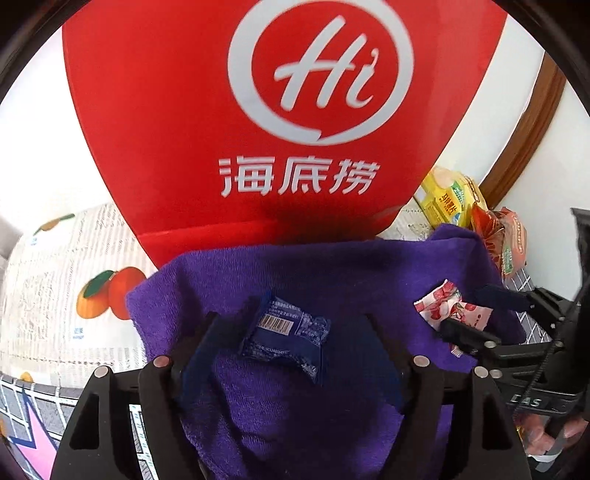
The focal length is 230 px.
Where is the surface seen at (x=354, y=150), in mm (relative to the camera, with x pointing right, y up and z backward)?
(35, 58, -112)

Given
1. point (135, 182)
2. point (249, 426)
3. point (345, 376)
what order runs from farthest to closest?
point (345, 376), point (249, 426), point (135, 182)

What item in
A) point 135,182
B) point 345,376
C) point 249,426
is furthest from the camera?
point 345,376

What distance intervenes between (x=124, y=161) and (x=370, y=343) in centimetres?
14.3

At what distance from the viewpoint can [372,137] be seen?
105 mm

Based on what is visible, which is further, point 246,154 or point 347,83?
point 246,154

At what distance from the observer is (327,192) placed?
139 mm

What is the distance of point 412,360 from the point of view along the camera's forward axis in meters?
0.071

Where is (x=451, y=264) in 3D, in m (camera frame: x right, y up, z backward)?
(0.176, -0.009, -0.202)

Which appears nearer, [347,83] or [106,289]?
[347,83]

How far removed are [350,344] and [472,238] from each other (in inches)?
7.81

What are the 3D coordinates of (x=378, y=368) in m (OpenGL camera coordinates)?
(0.036, -0.046, -0.080)

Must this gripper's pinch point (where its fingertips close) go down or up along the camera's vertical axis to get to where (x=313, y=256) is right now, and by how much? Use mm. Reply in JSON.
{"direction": "up", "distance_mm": 35}

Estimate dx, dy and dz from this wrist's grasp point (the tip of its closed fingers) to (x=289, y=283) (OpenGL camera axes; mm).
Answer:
(-1, 16, -31)

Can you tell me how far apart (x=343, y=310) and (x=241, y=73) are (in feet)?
0.542

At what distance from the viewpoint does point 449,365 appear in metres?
0.156

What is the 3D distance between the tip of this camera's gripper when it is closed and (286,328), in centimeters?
1.8

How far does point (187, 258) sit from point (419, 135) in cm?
16.9

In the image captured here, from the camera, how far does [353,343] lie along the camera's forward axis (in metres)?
0.159

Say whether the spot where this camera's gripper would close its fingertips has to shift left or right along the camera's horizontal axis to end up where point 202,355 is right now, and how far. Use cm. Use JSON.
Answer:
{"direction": "left", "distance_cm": 3.5}

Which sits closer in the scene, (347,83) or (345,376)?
(347,83)

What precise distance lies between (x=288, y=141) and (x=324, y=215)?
0.070m

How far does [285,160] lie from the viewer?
0.363 feet

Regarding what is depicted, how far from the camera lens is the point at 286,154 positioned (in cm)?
10.7

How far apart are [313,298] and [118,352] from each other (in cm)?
16.1

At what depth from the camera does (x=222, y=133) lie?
0.087 metres

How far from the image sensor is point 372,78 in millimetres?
73
